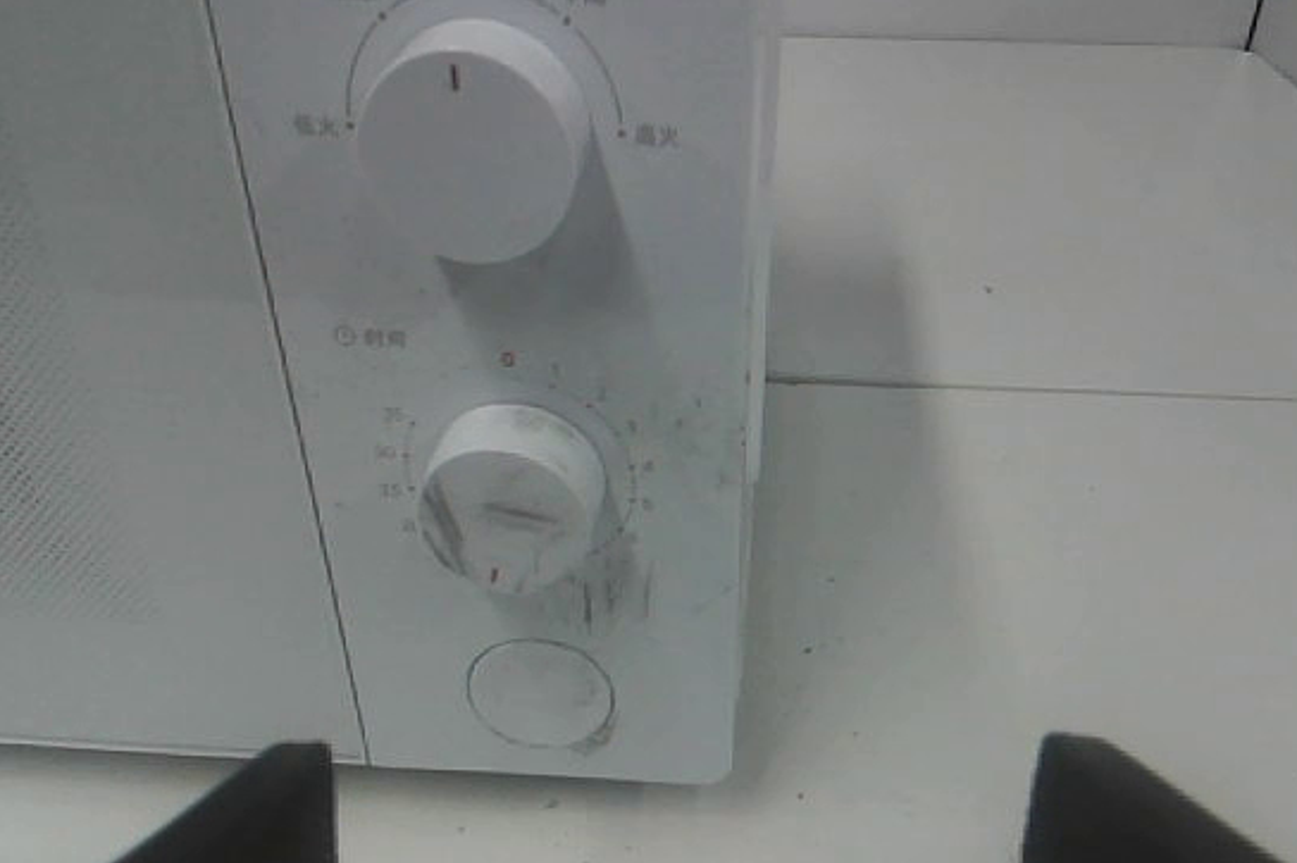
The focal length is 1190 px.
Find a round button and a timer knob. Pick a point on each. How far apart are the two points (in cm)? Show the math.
Round button: at (542, 692), depth ≈ 28.9 cm
Timer knob: at (473, 141), depth ≈ 20.1 cm
Difference across the image ≈ 10.6 cm
Depth difference = 28.9 − 20.1 = 8.8 cm
Total distance = √(difference across the image² + depth difference²) = √(10.6² + 8.8²) = 13.8 cm
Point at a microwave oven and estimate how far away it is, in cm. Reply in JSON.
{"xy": [344, 303], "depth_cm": 23.6}
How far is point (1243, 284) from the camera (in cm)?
61.5
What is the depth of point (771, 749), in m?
0.337
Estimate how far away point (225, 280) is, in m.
0.237
